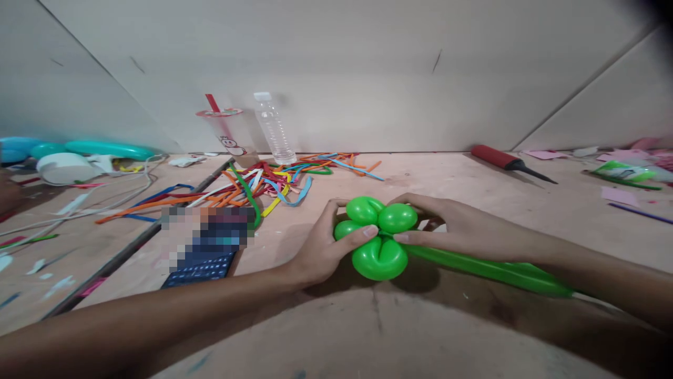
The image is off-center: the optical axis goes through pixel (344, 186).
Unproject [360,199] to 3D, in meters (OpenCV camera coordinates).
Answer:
(0.020, 0.021, 0.215)

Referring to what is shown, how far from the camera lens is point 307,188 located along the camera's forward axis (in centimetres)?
40.3

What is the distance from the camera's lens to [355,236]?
0.586ft

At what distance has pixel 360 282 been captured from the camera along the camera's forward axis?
0.744ft

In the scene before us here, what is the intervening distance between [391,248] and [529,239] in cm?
12.3

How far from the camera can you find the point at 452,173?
46.5 centimetres

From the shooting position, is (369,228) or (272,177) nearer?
(369,228)

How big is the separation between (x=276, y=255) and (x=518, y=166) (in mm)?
638

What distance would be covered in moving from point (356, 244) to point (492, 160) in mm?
576

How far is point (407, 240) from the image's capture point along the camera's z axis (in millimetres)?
183

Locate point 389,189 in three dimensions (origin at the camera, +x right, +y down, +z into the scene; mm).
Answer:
(105, 6, 401)

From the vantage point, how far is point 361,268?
17.5 cm

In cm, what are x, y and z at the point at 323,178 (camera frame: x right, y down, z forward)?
(-5.6, -3.2, 44.2)

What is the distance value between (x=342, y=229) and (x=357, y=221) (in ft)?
0.09

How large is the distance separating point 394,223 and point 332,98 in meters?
0.69

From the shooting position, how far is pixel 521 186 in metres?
0.43

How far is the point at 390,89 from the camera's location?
0.65 metres

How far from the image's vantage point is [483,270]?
0.668ft

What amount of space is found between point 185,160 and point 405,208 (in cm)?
63.1
